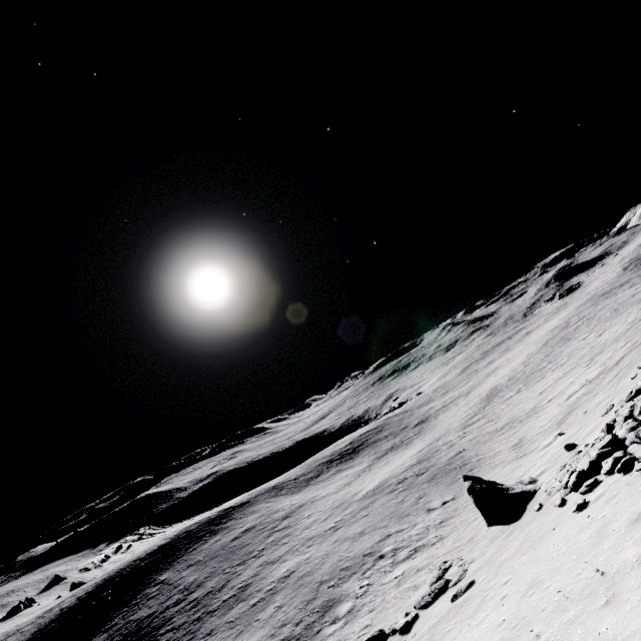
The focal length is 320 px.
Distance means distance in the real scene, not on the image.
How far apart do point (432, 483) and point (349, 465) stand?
109ft

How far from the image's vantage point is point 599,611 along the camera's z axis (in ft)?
18.1

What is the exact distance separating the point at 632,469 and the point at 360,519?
23.2m

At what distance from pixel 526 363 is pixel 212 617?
160ft

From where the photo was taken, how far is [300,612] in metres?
20.2

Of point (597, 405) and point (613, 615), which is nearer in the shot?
point (613, 615)

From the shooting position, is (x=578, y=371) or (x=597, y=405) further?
(x=578, y=371)

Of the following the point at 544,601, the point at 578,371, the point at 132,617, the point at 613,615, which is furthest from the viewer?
the point at 132,617

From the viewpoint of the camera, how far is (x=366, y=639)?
13.1 m

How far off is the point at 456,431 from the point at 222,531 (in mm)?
38195

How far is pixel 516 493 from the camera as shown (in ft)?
49.5

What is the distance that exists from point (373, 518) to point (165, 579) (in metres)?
33.6

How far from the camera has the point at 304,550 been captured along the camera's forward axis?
94.1 ft

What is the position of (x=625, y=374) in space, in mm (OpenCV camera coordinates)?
(20473, 3597, 21516)

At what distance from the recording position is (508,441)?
25.9 m

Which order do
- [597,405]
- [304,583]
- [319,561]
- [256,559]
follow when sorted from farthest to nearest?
[256,559], [319,561], [304,583], [597,405]

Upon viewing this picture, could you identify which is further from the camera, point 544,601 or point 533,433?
point 533,433

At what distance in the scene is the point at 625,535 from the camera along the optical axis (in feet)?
22.1

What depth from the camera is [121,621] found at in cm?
3722

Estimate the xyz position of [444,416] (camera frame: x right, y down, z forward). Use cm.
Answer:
(2060, 1593, 5338)

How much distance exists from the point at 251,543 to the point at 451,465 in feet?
87.1

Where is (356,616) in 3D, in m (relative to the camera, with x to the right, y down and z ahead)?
(1.80, 15.01, 16.25)

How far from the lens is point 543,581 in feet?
25.8
